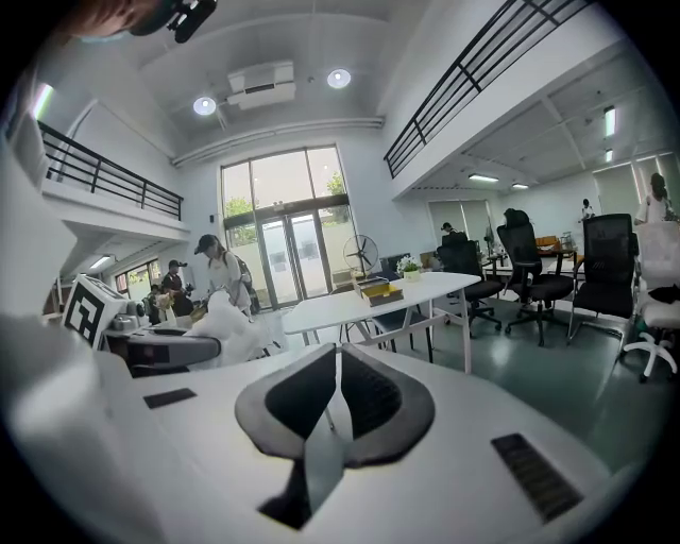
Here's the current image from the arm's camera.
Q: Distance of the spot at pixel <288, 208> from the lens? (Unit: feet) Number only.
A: 13
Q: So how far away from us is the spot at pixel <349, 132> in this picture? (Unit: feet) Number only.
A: 13
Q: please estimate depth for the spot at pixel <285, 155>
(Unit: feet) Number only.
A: 13
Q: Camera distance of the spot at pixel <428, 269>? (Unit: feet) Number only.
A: 12
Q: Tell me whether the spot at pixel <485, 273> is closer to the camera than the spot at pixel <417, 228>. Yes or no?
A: Yes
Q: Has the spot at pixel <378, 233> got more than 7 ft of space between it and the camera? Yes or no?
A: Yes
